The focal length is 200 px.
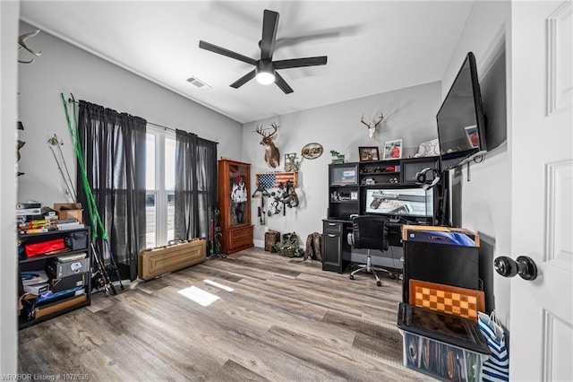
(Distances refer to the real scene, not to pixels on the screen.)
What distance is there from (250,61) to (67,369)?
2.89m

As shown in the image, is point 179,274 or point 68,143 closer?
point 68,143

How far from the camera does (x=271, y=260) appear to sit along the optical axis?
367cm

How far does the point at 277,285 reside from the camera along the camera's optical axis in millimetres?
2643

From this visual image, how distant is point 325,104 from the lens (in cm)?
385

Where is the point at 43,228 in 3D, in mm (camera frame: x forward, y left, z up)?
(1871, 2242, -343)

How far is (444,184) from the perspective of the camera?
7.45 ft

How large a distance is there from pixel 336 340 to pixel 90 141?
3.38 metres

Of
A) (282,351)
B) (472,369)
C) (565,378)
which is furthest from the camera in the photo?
(282,351)

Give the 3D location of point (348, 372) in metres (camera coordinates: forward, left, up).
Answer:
(1.37, -0.42, -1.22)

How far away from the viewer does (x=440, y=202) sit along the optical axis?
2369 millimetres

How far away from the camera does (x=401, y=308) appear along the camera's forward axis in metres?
1.51

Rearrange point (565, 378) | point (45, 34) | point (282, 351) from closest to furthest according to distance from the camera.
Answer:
1. point (565, 378)
2. point (282, 351)
3. point (45, 34)

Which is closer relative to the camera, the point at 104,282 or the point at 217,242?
the point at 104,282

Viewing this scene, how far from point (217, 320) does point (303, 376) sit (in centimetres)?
96

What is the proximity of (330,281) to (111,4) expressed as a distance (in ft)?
12.3

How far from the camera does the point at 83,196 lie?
2.36 meters

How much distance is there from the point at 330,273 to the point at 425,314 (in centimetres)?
168

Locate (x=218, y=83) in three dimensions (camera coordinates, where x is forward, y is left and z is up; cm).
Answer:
(307, 102, 162)

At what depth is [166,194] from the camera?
3352mm

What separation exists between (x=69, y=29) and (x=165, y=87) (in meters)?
1.15

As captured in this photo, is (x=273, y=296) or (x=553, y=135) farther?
(x=273, y=296)

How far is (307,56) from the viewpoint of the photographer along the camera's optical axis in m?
2.50
